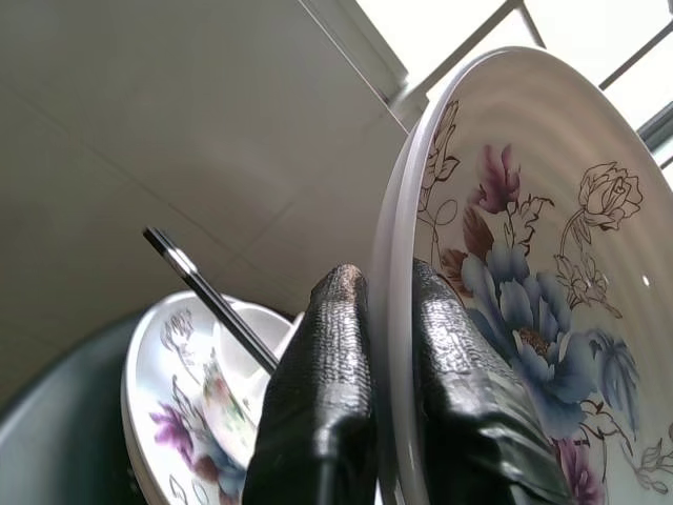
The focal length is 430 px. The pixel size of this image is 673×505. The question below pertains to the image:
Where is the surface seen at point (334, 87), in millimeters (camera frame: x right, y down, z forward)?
(-2, -175, 471)

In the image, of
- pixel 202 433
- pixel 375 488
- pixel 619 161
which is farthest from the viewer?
pixel 202 433

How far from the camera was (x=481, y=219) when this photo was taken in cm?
15.5

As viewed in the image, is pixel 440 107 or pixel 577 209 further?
pixel 577 209

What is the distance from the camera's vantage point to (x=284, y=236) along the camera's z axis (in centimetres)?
54.2

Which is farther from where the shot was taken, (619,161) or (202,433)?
(202,433)

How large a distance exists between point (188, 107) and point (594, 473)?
17.30 inches

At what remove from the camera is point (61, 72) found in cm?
39.8

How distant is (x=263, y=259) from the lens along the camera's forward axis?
55.0 centimetres

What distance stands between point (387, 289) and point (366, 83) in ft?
1.48

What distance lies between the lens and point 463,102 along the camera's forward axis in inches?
5.20

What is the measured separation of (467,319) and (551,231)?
5.13 inches

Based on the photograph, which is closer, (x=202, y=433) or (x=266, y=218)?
(x=202, y=433)

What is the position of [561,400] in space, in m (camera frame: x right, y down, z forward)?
(0.085, 0.058, 0.161)

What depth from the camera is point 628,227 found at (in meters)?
0.19

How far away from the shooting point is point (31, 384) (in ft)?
0.71

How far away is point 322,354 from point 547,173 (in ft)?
0.49

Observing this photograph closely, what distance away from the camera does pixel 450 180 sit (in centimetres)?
14.3

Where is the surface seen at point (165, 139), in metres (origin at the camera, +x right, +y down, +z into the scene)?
(-0.181, -0.113, 0.449)

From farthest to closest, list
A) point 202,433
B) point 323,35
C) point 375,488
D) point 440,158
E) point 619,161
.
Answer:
1. point 323,35
2. point 202,433
3. point 619,161
4. point 440,158
5. point 375,488

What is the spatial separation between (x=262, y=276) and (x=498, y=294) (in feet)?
1.42

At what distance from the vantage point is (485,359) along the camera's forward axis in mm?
62
